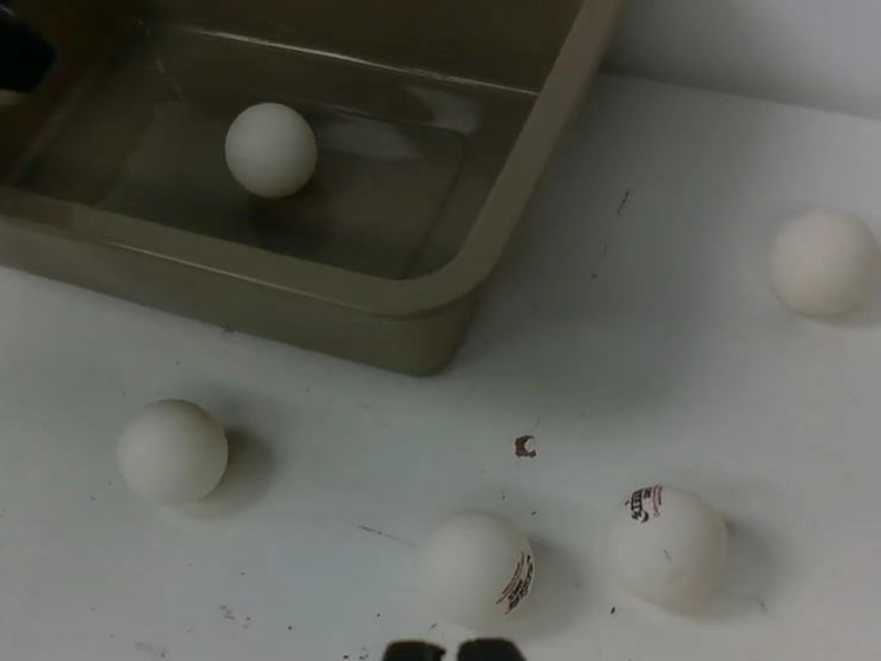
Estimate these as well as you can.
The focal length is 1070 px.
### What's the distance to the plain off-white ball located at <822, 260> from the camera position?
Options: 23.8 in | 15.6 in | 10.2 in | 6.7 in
15.6 in

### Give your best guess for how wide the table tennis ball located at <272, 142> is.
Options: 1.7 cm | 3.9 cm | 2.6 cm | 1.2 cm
3.9 cm

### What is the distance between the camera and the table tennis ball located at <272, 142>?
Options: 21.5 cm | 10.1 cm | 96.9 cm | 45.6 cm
45.6 cm

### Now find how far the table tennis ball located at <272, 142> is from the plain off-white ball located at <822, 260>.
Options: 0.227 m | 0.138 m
0.227 m

